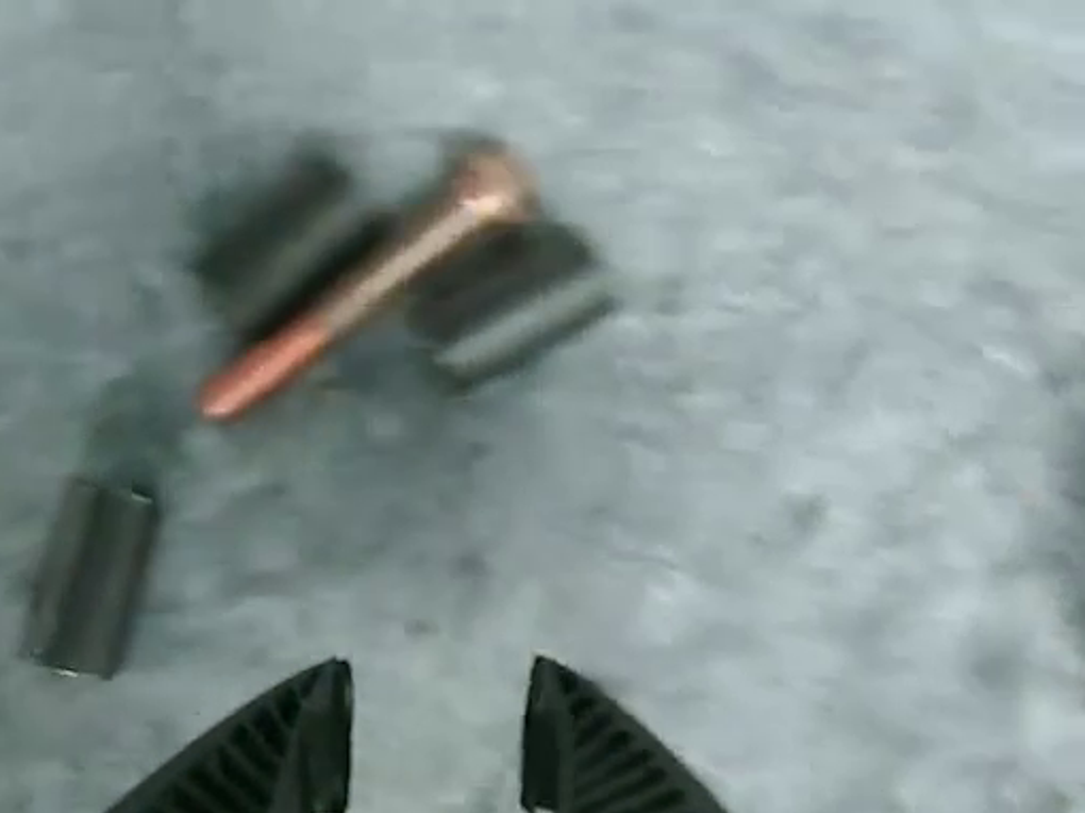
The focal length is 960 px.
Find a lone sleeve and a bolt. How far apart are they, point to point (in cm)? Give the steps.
Lone sleeve: at (92, 573), depth ≈ 17.3 cm
Bolt: at (360, 277), depth ≈ 17.7 cm
Offset in the image plane ≈ 7.2 cm
Depth offset = 17.7 - 17.3 = 0.4 cm
Total distance = √(offset in the image plane² + depth offset²) = √(7.2² + 0.4²) = 7.2 cm
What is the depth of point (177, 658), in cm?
17.8
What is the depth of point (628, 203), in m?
0.184
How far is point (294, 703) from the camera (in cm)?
11.9
